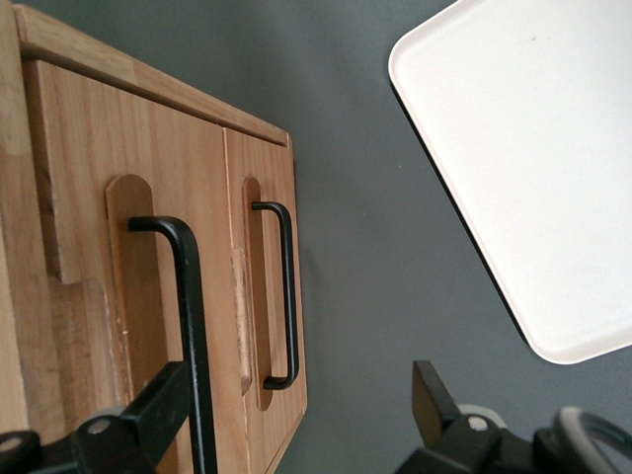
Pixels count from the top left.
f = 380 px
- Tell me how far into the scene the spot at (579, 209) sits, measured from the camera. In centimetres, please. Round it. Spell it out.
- Thirty-eight centimetres
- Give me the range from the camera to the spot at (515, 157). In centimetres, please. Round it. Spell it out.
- Thirty-nine centimetres
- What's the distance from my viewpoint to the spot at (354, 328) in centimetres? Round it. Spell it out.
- Forty-six centimetres
